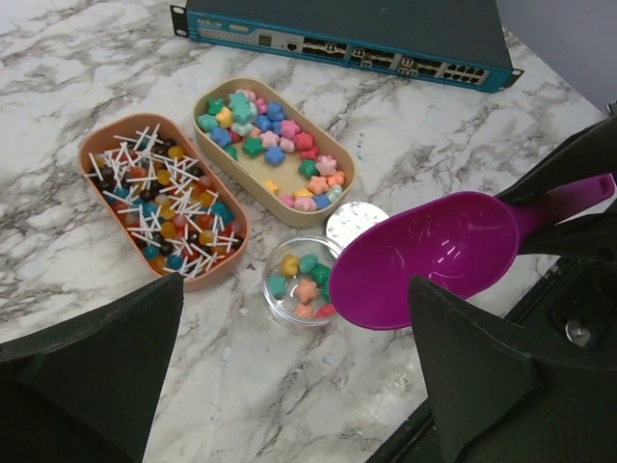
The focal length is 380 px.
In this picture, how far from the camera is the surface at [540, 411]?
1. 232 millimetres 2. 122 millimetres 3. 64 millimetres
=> 3. 64 millimetres
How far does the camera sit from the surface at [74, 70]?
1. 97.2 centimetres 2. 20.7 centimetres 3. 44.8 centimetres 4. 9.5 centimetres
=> 3. 44.8 centimetres
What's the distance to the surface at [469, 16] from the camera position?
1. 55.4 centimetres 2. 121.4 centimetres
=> 1. 55.4 centimetres
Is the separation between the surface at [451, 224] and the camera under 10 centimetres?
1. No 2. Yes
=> 1. No
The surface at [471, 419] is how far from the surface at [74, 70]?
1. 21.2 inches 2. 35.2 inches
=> 1. 21.2 inches
